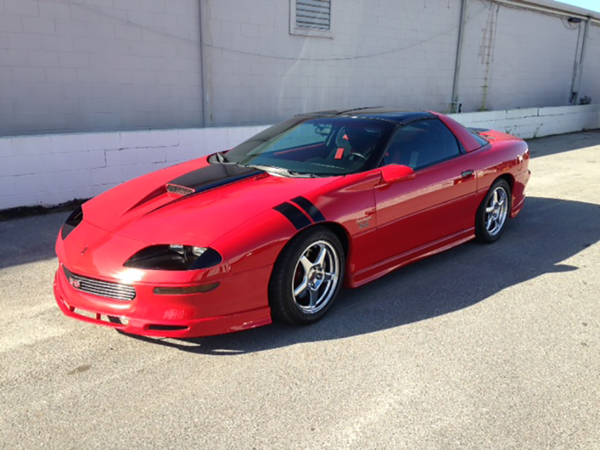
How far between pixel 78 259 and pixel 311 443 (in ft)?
6.01

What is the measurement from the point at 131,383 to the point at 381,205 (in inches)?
81.7

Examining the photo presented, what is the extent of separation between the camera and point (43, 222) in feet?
20.2

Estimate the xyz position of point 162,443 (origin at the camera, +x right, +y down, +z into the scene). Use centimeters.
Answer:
(-63, 100, 246)

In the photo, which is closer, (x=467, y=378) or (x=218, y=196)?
(x=467, y=378)

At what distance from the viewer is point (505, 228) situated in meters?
5.82

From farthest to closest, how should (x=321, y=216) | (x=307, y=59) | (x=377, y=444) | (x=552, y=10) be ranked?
(x=552, y=10) > (x=307, y=59) > (x=321, y=216) > (x=377, y=444)

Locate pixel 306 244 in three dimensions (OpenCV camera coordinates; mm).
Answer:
(40, 123, 3418)

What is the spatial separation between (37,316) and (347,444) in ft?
8.02

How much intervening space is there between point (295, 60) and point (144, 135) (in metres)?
3.86

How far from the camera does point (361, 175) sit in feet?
12.8

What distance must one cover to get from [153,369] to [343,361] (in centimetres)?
110

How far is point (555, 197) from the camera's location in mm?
7395

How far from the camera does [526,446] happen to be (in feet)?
8.04

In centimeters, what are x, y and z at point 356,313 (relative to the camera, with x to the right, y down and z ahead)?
(40, 62, 379)

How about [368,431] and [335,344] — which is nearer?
[368,431]

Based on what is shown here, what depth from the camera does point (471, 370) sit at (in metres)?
3.08

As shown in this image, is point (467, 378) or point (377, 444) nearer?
point (377, 444)

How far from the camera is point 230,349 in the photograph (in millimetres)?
3314

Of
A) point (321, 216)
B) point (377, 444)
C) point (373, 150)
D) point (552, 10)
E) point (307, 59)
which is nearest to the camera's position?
point (377, 444)

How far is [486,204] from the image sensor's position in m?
5.09

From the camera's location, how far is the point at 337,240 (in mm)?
3639

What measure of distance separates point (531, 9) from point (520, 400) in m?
15.6
